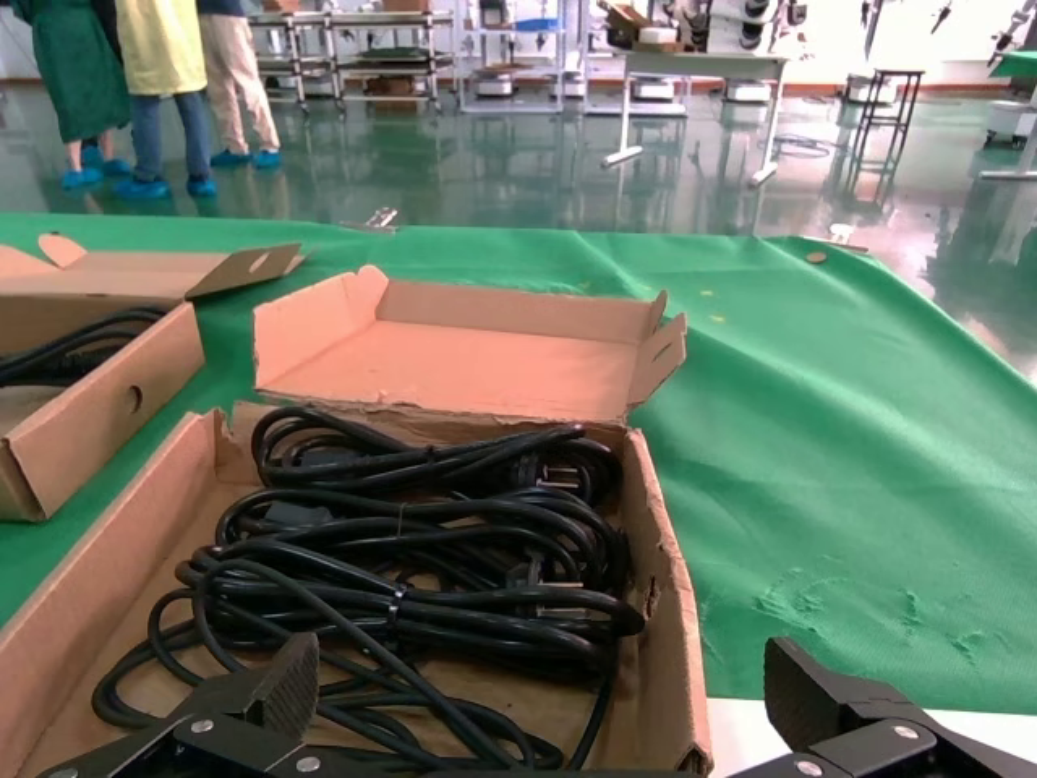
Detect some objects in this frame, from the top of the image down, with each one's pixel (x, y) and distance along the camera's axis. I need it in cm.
- brown cardboard box: [379, 85], 461.3 cm
- black power cable: [70, 357], 43.3 cm
- brown cardboard box: [418, 363], 45.3 cm
- brown cardboard box: [52, 441], 33.6 cm
- black power cable: [397, 556], 30.2 cm

